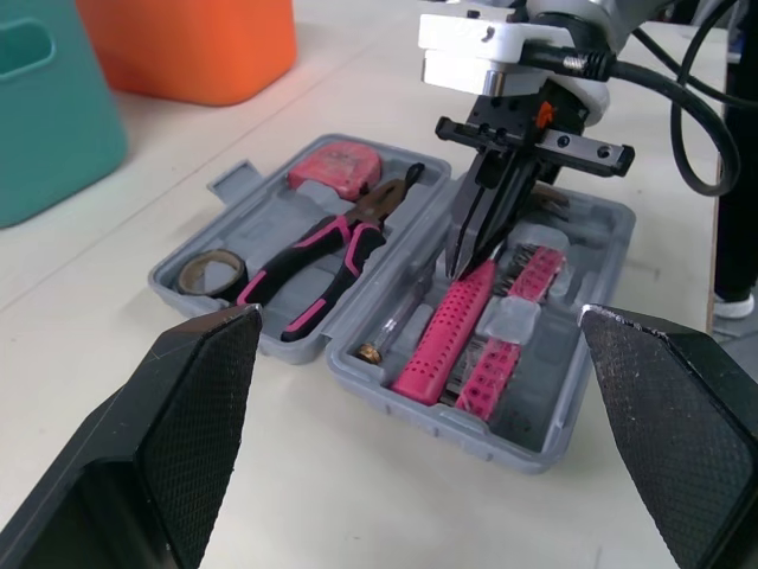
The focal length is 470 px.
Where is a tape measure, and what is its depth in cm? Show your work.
Location: (338, 165)
Edges: (301, 160), (380, 177)
Size in the image = sqrt((380 - 301)^2 + (177 - 160)^2) = 81 px
Actual size ≈ 6.3 cm
Depth = focal length * actual size / size in the image = 470 * 6.3 / 81 = 36.6 cm
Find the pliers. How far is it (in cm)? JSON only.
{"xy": [348, 268], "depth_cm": 28.0}
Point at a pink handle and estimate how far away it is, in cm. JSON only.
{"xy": [444, 332], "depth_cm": 24.1}
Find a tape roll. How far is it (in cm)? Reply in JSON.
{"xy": [211, 274], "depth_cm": 29.4}
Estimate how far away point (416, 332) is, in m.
0.25
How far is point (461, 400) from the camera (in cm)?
21.5
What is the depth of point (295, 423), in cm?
23.0
